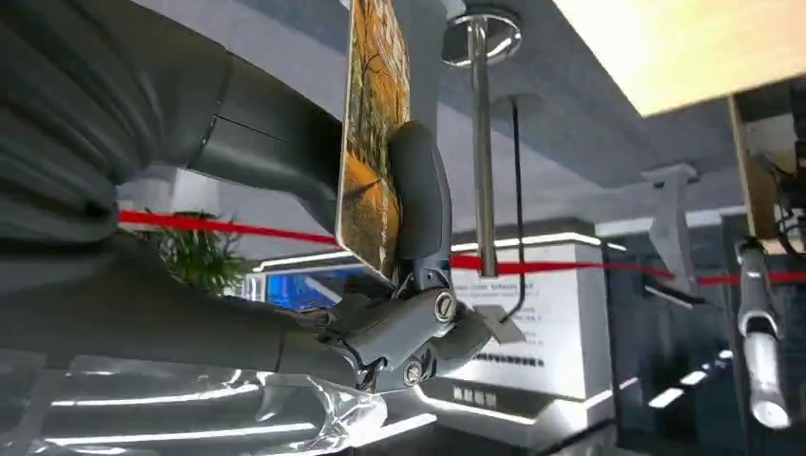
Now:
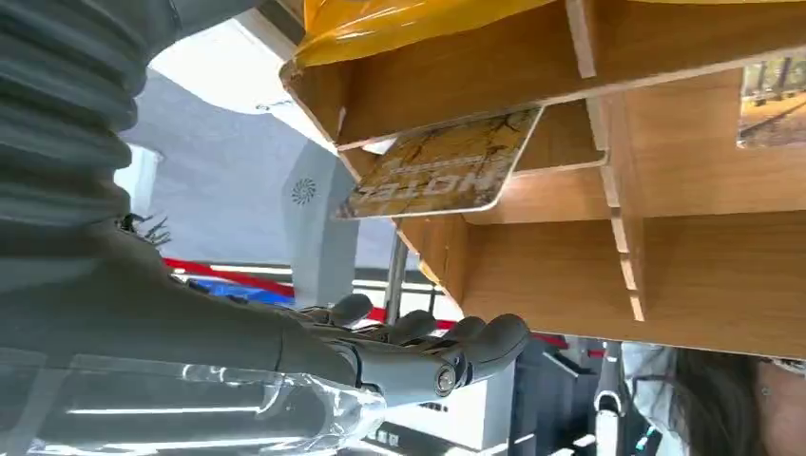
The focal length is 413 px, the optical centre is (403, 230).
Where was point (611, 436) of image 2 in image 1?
[768, 363]
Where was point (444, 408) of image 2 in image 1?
[538, 361]
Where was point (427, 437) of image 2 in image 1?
[524, 393]
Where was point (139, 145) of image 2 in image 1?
hidden
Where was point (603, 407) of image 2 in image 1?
[753, 330]
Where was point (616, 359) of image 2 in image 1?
[759, 275]
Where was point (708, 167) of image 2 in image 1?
out of view
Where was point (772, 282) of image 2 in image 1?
out of view
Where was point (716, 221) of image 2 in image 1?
out of view
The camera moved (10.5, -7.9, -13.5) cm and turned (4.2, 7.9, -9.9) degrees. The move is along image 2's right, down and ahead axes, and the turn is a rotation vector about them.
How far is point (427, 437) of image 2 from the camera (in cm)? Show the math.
Match in image 1: (524, 393)
Lens distortion: small
With the camera's turn undone = (524, 393) rotated by (-4.2, -7.9, 9.9) degrees = (435, 438)
Parallax in x = 435 − 427 = 8 px, too small to triangulate
Depth by eye ≈ 509.3 cm
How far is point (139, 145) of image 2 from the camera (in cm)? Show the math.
Match in image 1: hidden, so can't triangulate
Depth by eye ≈ 249.8 cm
